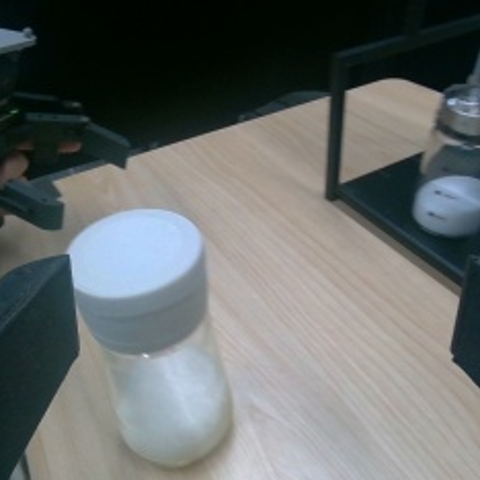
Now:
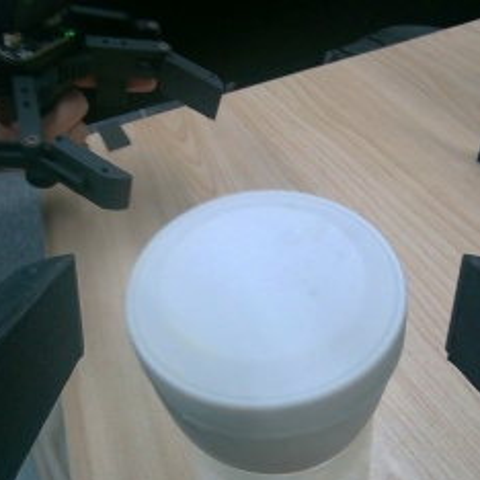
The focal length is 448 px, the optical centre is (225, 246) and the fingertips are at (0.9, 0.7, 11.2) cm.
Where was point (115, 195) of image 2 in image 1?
[53, 218]
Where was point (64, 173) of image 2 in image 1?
[14, 204]
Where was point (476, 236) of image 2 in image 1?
[320, 250]
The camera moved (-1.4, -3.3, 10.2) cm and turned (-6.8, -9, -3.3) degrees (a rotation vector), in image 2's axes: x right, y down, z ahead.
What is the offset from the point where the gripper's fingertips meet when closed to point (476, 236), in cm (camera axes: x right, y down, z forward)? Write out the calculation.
In image 1: (320, 250)
Lens distortion: small
Without the rotation = (320, 250) rotated by (6.8, 9, 3.3) degrees = (399, 203)
Disparity in x = 399 − 476 = -77 px
Pixels from centre = 399 − 225 = 174 px
Depth = (focal length × move right − pixels from centre × move ahead) ÷ disparity = (448 × (-1.4) − 174 × 10.2) ÷ (-77) = (-627.2 − 1774.8) ÷ (-77) = -2402 ÷ (-77) = 31.2 cm
Right of the camera ≈ 17.7 cm
Down from the camera ≈ -0.7 cm
From the fingertips = (right, down, depth) − fingertips = (17.7, -0.7, 31.2) − (0.9, 0.7, 11.2) = (16.8, -1.4, 20.0) cm
Would the fingertips close on that exact spot? no
